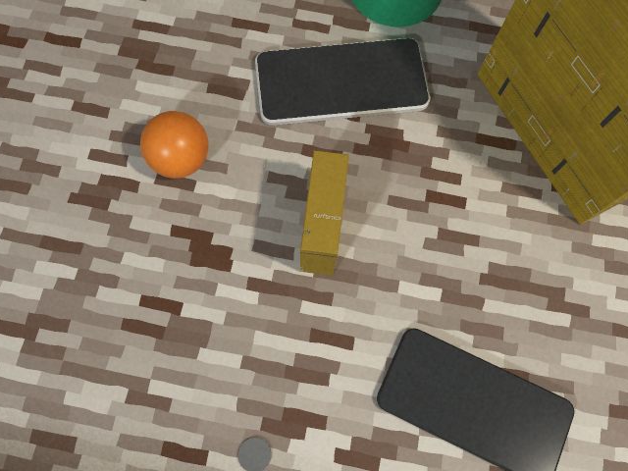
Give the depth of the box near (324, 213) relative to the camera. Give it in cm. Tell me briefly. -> Approximately 44.7 cm.
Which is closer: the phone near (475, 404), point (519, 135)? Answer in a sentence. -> The nearer one is the phone near (475, 404).
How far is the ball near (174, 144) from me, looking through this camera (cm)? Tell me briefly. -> About 47.8 cm.
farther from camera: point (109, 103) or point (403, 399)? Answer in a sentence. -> The more distant is point (109, 103).
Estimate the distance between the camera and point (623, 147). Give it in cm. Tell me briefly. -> Depth: 43.0 cm.
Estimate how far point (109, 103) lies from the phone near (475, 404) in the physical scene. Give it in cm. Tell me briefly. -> Roughly 41.3 cm.
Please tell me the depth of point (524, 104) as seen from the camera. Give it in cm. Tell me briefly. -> Looks like 51.7 cm.
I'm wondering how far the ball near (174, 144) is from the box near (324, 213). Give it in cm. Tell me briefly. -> About 13.7 cm, straight-line.
